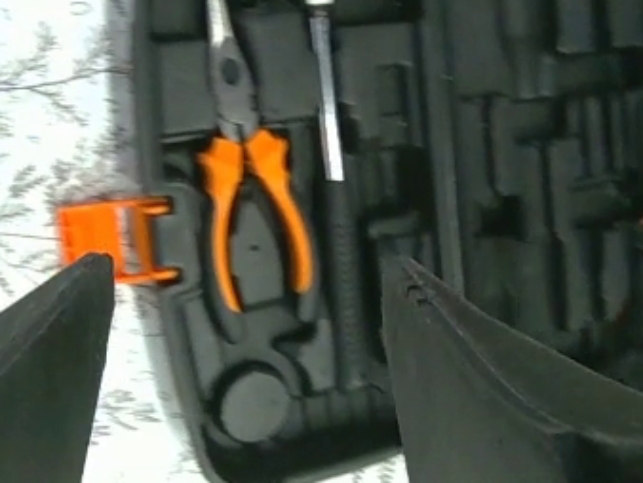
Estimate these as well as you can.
1. Need to know if point (37, 299) is further from the camera than point (526, 118). Yes or no?
No.
2. Looking at this photo, what's the depth of point (293, 181) (centimetres)?
34.4 centimetres.
3. Tell me the distance from the camera to point (508, 350). Use centimetres.
9.8 centimetres.
4. Is point (145, 183) located more distant from the camera compared to point (564, 149)? Yes or no?
No.
5. Guess how far point (370, 78) is from the lens. Use centimetres.
34.5 centimetres.
